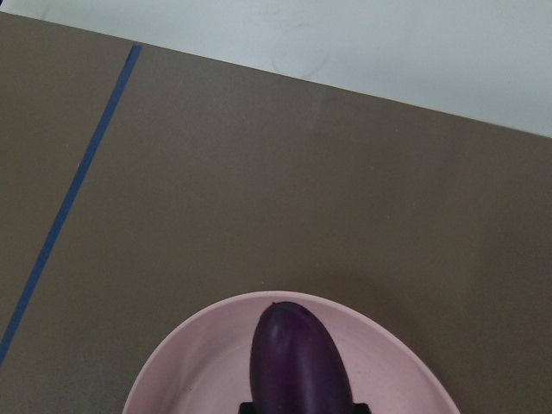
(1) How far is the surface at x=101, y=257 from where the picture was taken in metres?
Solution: 0.307
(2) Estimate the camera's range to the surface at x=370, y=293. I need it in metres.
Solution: 0.237
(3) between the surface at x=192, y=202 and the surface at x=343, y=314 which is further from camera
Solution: surface at x=192, y=202
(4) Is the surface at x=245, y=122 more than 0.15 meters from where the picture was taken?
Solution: yes
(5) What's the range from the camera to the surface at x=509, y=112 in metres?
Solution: 0.320
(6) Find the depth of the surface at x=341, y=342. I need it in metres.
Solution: 0.229
